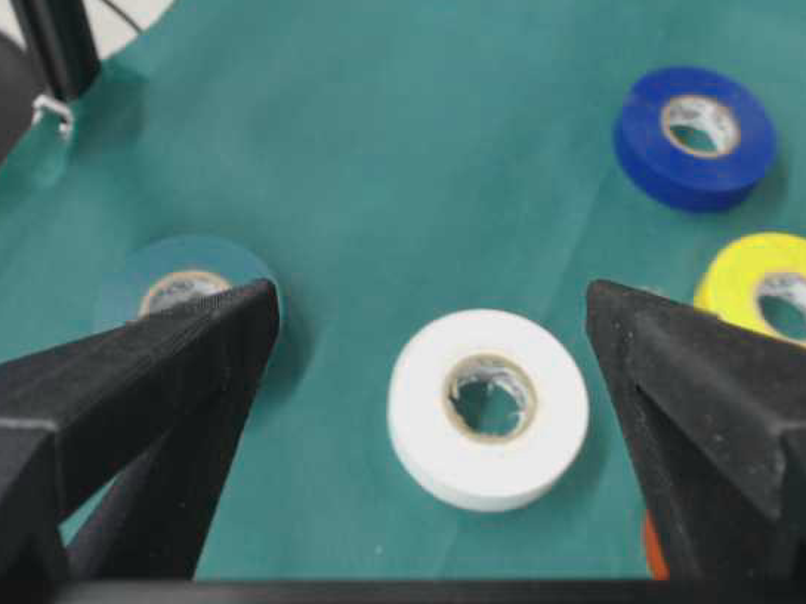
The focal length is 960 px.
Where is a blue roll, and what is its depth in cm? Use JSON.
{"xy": [712, 178], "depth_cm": 43.5}
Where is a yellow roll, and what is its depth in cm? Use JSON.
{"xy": [787, 267], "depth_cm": 41.5}
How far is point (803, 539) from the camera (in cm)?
8.1
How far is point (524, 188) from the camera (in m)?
0.442
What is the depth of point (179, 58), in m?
0.459
